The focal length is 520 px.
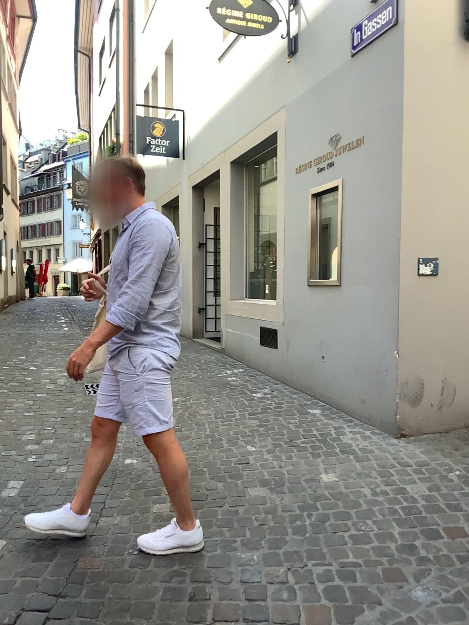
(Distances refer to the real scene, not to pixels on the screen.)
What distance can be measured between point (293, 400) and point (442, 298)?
1588 millimetres

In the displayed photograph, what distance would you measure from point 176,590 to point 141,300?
1125mm

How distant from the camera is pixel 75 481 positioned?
9.57ft

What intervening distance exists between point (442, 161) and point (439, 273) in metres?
0.75

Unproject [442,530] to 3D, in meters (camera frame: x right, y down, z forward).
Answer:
(0.94, 1.00, 2.37)

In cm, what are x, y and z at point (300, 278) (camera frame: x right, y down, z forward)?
(59, -30, 474)

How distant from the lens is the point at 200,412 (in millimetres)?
4266

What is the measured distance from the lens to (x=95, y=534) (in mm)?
2387

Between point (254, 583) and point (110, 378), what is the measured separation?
3.41ft

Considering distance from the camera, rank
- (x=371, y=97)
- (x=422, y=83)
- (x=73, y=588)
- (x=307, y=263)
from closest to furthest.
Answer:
(x=73, y=588) → (x=422, y=83) → (x=371, y=97) → (x=307, y=263)

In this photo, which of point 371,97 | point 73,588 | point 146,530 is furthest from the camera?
point 371,97

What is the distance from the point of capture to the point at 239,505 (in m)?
2.63

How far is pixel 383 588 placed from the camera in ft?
6.51

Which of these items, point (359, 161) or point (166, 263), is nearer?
point (166, 263)

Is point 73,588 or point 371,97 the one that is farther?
point 371,97

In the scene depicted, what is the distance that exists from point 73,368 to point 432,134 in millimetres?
2789

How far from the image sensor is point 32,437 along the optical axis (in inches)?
143

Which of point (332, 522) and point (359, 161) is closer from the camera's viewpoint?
point (332, 522)

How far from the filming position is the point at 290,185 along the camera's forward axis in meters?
4.87

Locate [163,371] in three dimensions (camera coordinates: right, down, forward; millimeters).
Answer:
(-298, 251, 2152)

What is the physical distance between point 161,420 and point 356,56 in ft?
10.3

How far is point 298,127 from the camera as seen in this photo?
15.6ft

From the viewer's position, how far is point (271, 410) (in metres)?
4.25
